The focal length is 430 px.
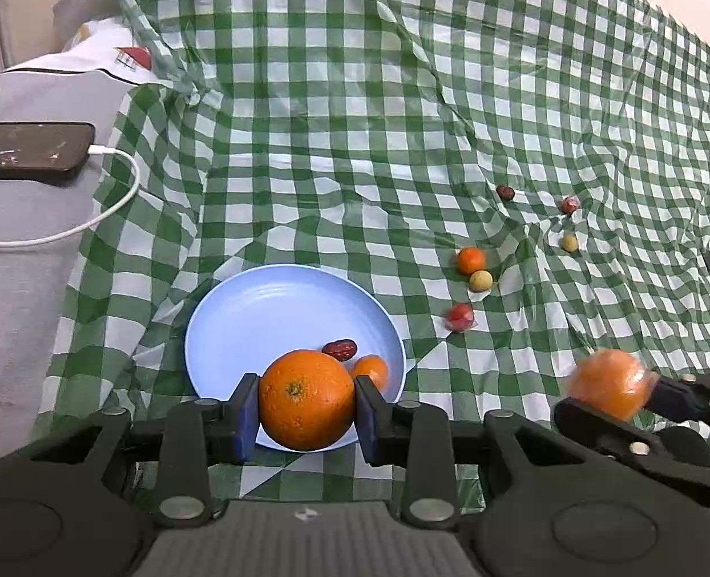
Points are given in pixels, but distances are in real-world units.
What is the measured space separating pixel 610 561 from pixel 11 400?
0.266 metres

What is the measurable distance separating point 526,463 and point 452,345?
0.374 m

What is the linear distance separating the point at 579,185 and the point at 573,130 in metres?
0.121

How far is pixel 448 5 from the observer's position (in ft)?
1.947

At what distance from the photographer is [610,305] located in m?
0.534

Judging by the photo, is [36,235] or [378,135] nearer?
[36,235]

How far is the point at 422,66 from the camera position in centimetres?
61.6

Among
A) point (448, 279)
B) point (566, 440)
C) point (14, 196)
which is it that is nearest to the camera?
point (566, 440)

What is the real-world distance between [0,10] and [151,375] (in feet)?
3.034

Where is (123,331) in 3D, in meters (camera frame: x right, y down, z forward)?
(-0.159, 0.031, 0.261)

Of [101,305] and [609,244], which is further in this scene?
[609,244]

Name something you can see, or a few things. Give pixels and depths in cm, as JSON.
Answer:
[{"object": "plate", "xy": [264, 311], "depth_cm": 40.7}, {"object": "cloth", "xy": [379, 71], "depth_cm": 61.9}, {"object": "phone", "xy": [8, 151], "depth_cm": 24.6}]

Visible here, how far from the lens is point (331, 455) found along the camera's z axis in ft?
1.090

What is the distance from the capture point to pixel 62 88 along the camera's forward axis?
1.104ft

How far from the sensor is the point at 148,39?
0.450 meters

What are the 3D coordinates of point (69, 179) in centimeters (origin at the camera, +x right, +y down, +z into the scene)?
(-22.9, -8.9, 27.8)

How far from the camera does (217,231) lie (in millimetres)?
476

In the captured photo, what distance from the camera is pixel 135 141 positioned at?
38.6 centimetres
